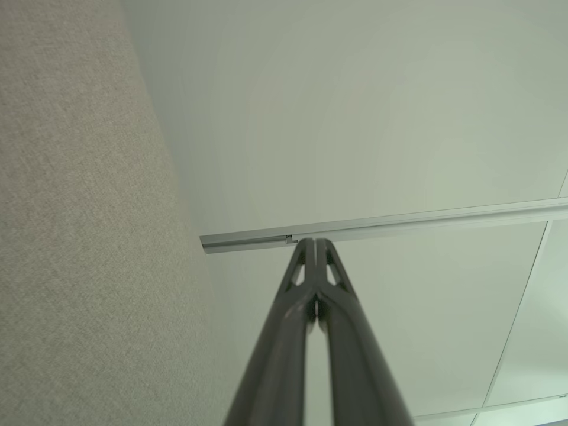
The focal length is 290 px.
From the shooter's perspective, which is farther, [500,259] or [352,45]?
[500,259]

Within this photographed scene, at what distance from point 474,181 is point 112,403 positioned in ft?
2.284

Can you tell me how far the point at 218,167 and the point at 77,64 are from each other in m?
0.398

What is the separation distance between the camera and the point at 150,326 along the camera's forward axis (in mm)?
286

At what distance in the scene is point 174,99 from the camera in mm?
575

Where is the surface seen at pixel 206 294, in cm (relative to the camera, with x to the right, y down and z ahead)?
(-10.9, 11.7, 43.5)

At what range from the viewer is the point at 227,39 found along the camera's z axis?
20.28 inches

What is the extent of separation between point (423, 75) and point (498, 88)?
0.155m

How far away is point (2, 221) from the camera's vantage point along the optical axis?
163mm

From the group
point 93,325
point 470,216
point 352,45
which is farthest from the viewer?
point 470,216

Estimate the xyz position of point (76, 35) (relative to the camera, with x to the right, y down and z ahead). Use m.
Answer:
(-0.159, -0.136, 0.231)

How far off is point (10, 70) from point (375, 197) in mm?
592

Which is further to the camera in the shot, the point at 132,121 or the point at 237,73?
the point at 237,73

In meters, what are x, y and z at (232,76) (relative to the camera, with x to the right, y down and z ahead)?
(-0.094, -0.250, 0.542)

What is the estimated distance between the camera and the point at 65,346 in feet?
0.635

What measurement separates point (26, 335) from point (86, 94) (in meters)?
0.173

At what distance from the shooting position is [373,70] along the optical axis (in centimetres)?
51.6

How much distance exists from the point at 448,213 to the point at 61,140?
69.1cm

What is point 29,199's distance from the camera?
18.0cm

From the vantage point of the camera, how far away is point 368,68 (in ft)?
1.694

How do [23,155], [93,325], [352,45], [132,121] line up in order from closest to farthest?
[23,155] < [93,325] < [132,121] < [352,45]

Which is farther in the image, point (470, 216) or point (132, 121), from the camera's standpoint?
point (470, 216)

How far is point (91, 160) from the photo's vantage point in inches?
9.27
